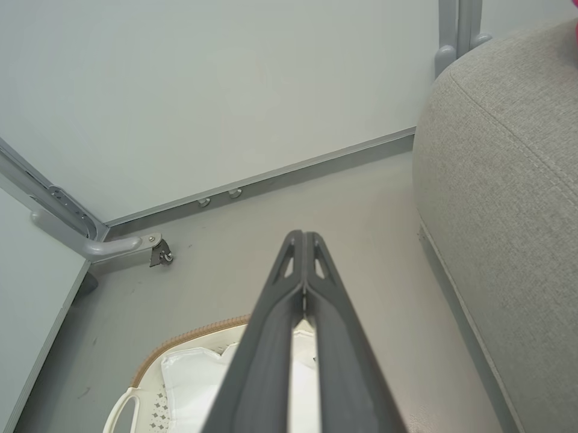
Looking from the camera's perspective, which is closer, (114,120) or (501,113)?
(501,113)

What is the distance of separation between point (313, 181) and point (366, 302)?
34.5 centimetres

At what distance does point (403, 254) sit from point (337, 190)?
8.96 inches

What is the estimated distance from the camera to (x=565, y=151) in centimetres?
18.7

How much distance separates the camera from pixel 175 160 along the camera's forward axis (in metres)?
0.67

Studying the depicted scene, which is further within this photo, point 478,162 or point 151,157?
point 151,157

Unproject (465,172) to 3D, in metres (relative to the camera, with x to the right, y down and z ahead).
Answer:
(0.162, -0.041, 0.266)

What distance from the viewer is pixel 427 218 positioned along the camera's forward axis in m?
0.39

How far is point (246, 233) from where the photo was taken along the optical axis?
0.70 metres

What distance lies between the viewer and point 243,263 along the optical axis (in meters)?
0.64

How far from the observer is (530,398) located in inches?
8.45

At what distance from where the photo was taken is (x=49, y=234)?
62.6 cm

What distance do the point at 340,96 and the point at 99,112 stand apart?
1.562 feet

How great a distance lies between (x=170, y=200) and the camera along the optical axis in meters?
0.75

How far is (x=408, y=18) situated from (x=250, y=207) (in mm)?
510

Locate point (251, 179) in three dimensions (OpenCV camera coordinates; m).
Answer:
(-0.089, -0.090, 0.713)

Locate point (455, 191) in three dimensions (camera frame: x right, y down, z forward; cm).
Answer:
(16.2, -2.4, 28.1)

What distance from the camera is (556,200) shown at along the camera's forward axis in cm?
18.2

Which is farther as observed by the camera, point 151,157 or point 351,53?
point 151,157

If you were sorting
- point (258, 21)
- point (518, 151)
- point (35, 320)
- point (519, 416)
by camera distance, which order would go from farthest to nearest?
point (35, 320) → point (258, 21) → point (519, 416) → point (518, 151)

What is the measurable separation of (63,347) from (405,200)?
816mm

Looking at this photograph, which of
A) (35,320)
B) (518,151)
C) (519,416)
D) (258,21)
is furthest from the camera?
(35,320)

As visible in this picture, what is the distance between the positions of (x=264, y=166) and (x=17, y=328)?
571mm
